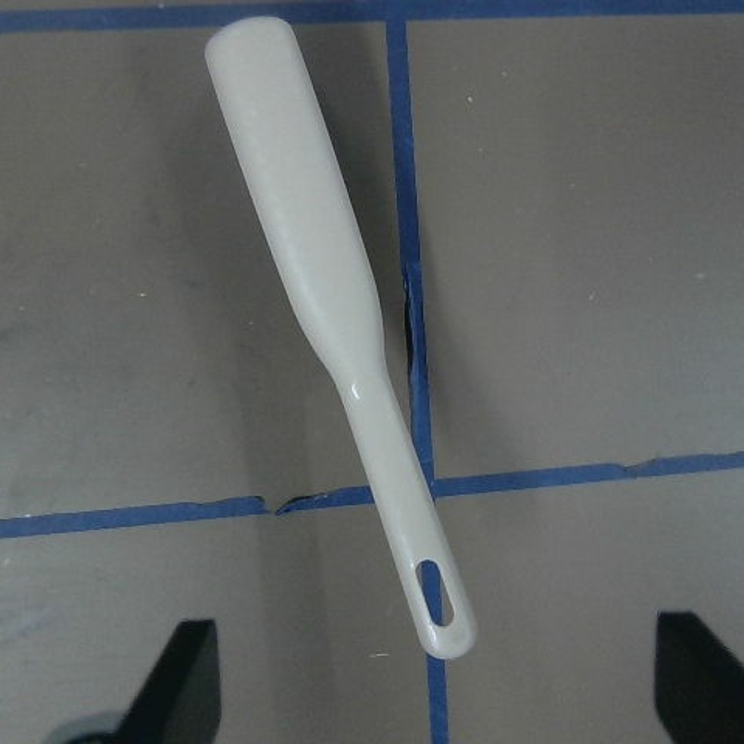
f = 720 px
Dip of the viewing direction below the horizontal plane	81 deg
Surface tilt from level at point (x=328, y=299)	1 deg
